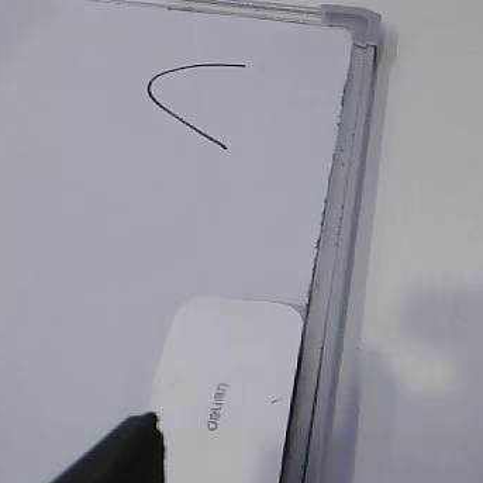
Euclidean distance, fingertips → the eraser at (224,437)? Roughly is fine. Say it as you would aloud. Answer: seventeen centimetres
